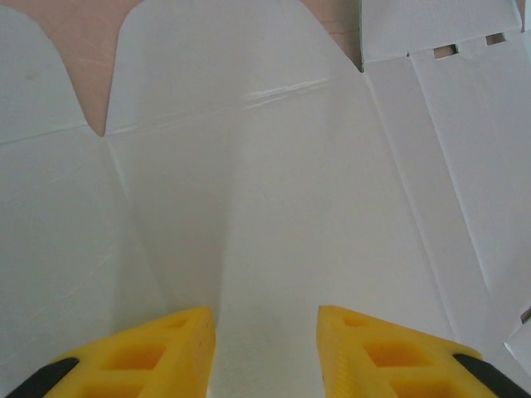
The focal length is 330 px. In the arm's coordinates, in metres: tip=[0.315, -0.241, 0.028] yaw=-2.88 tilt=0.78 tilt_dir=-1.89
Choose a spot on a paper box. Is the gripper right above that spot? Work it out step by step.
Paper box: at (264, 182)
Spot straight below the gripper: (246, 317)
Gap right in the image: about 0.006 m
Gap up in the image: about 0.044 m
Image right, in the arm's axes = (cos(yaw), sin(yaw)) = (cos(-2.88), sin(-2.88)) = (-0.966, -0.259)
Image up, in the arm's axes = (-sin(yaw), cos(yaw)) = (0.259, -0.966)
Move = gap right * image right + gap up * image up = 0.006 * (-0.966, -0.259) + 0.044 * (0.259, -0.966) = (0.006, -0.044) m
Target = tip + move = (0.315, -0.241) + (0.006, -0.044) = (0.321, -0.285) m
Length of the move = sqrt(0.006^2 + (-0.044)^2) = 0.044 m
Lined up (within 0.02 m)? 0.044 >= 0.02, so no
